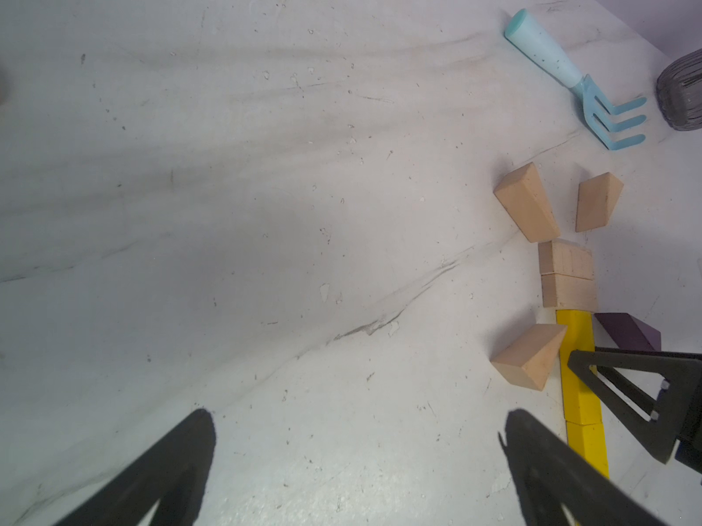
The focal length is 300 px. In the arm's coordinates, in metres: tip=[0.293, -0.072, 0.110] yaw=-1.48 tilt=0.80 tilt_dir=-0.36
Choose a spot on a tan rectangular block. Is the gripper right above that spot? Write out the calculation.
Tan rectangular block: pixel (567, 291)
Going straight down, the gripper lands at: (299, 383)
Error right in the image ~ 0.241 m
Error up in the image ~ 0.063 m
Image right, in the arm's axes = (cos(yaw), sin(yaw)) = (cos(-1.48), sin(-1.48)) = (0.091, -0.996)
Image up, in the arm's axes = (-sin(yaw), cos(yaw)) = (0.996, 0.091)
Move = error right * image right + error up * image up = 0.241 * (0.091, -0.996) + 0.063 * (0.996, 0.091) = (0.085, -0.234) m
Target = tip + move = (0.293, -0.072) + (0.085, -0.234) = (0.378, -0.306) m
Length of the move = sqrt(0.085**2 + (-0.234)**2) = 0.249 m
Lined up (within 0.02 m)? 0.249 >= 0.02, so no
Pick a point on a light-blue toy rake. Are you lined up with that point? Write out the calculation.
Light-blue toy rake: pixel (526, 33)
Going straight down, the gripper lands at: (299, 383)
Error right in the image ~ 0.212 m
Error up in the image ~ 0.309 m
Image right, in the arm's axes = (cos(yaw), sin(yaw)) = (cos(-1.48), sin(-1.48)) = (0.091, -0.996)
Image up, in the arm's axes = (-sin(yaw), cos(yaw)) = (0.996, 0.091)
Move = error right * image right + error up * image up = 0.212 * (0.091, -0.996) + 0.309 * (0.996, 0.091) = (0.327, -0.183) m
Target = tip + move = (0.293, -0.072) + (0.327, -0.183) = (0.620, -0.255) m
Length of the move = sqrt(0.327**2 + (-0.183)**2) = 0.375 m
Lined up (within 0.02 m)? 0.375 >= 0.02, so no
